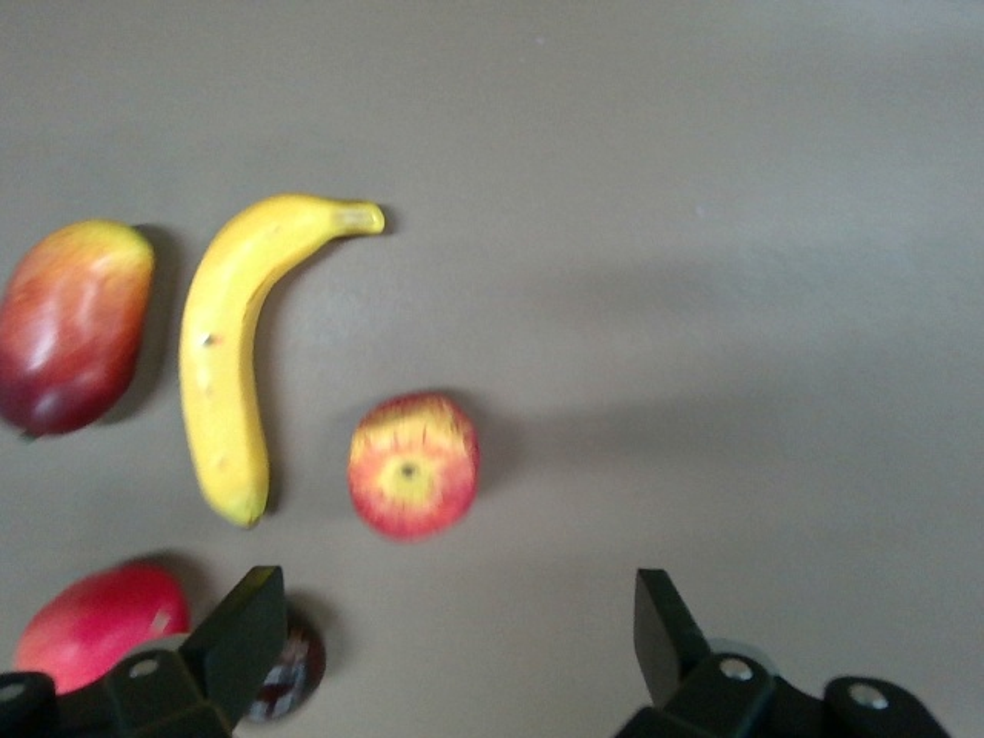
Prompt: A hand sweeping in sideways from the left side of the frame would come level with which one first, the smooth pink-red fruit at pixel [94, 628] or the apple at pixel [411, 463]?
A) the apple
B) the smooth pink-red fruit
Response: B

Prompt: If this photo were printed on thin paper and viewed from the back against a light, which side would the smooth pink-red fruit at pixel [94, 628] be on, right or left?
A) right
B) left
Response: A

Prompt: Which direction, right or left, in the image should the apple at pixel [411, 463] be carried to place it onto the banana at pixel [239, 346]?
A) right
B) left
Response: B

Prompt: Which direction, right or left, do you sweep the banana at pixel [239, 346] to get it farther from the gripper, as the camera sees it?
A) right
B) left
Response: B

